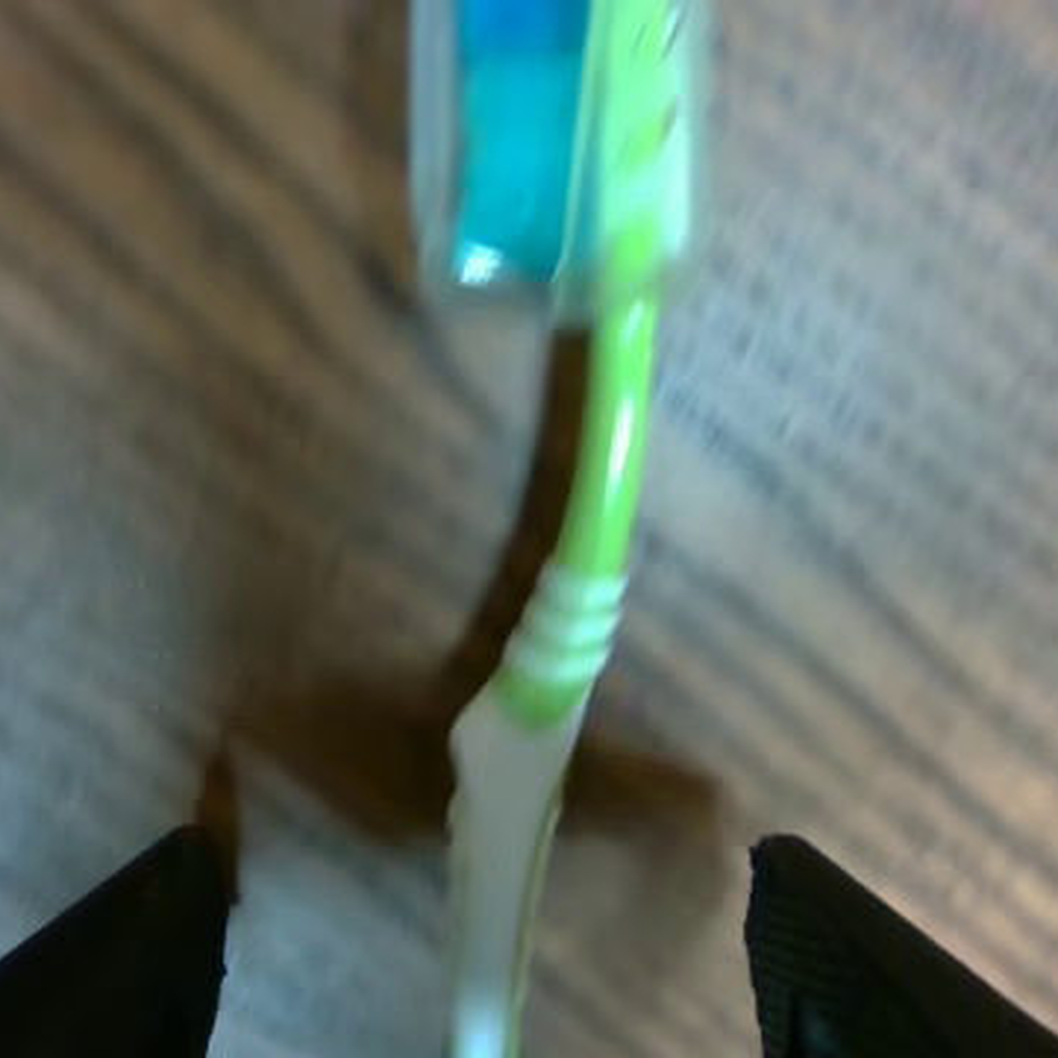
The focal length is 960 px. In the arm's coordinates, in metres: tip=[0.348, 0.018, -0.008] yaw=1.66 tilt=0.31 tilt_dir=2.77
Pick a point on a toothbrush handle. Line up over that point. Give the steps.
Toothbrush handle: at (562, 592)
Going straight down, the gripper lands at: (477, 849)
Offset right in the picture ~ 0.008 m
Offset up in the picture ~ 0.027 m
Picture right, in the arm's axes = (cos(yaw), sin(yaw)) = (cos(1.66), sin(1.66)) = (-0.089, 0.996)
Picture up, in the arm's axes = (-sin(yaw), cos(yaw)) = (-0.996, -0.089)
Move = offset right * picture right + offset up * picture up = 0.008 * (-0.089, 0.996) + 0.027 * (-0.996, -0.089) = (-0.028, 0.006) m
Target = tip + move = (0.348, 0.018) + (-0.028, 0.006) = (0.320, 0.024) m
Distance to move = sqrt((-0.028)**2 + 0.006**2) = 0.029 m
Lined up before moving (within 0.02 m)? 0.029 >= 0.02, so no
